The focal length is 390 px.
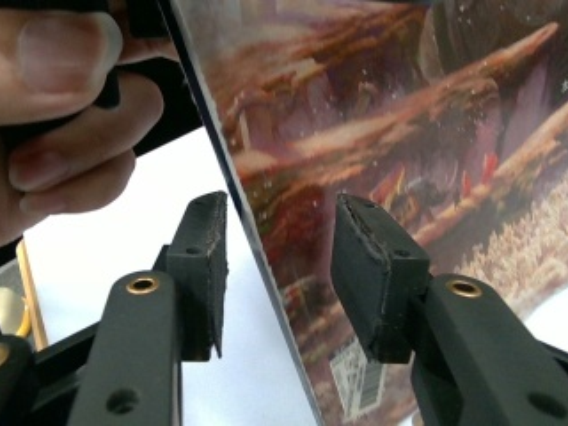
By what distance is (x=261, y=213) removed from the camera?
100mm

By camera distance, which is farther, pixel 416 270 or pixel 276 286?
pixel 276 286

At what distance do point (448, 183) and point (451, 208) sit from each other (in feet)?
0.033

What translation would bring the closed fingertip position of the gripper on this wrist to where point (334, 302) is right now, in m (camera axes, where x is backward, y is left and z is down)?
(-0.010, -0.017, 0.019)

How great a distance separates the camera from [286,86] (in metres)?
0.094

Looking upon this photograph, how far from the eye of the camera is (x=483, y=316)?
65 millimetres

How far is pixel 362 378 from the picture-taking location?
0.142m

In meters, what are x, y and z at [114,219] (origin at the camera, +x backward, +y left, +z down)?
(-0.344, 0.157, 0.006)

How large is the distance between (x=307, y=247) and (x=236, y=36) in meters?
0.058

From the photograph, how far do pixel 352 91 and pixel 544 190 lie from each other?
0.369 feet

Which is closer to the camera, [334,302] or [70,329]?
[334,302]

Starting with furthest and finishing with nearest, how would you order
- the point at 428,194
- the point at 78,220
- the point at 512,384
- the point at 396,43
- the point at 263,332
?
the point at 78,220 → the point at 263,332 → the point at 428,194 → the point at 396,43 → the point at 512,384

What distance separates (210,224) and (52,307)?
0.243 meters

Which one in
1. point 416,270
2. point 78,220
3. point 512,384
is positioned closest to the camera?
point 512,384

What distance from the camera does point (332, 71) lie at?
0.099 metres

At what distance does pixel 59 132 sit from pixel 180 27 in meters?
0.064

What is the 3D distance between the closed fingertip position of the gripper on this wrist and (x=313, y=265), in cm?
1.2

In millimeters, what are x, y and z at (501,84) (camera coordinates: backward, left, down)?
(-135, -72, -43)

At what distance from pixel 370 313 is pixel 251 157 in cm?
4.5

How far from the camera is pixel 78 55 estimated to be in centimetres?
7.6

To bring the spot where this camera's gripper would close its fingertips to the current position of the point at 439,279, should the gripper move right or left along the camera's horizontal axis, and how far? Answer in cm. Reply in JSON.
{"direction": "right", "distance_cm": 3.0}

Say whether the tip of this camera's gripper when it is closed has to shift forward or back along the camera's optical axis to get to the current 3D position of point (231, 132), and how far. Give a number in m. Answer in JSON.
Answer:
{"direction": "back", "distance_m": 0.022}

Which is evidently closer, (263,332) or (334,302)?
(334,302)

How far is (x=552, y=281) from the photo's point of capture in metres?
0.201

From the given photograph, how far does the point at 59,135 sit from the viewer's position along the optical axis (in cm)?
11.7

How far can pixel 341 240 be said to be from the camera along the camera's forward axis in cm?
9.4

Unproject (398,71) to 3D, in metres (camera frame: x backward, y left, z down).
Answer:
(-0.110, -0.032, -0.039)
